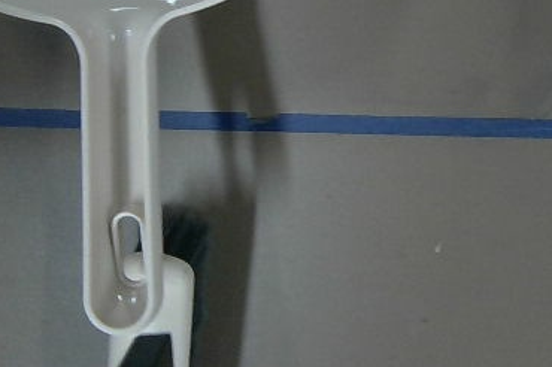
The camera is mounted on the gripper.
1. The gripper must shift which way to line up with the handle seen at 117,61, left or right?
left
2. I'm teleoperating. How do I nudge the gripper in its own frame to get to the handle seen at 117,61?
left 4.0 in, up 2.3 in and forward 5.2 in
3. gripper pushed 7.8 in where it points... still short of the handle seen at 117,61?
no
